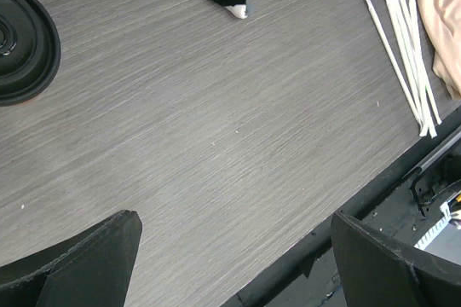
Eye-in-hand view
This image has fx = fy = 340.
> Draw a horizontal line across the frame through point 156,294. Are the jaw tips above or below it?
above
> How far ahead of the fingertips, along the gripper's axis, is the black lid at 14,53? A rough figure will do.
0.13 m
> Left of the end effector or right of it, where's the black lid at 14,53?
left
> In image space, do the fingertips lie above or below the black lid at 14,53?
below
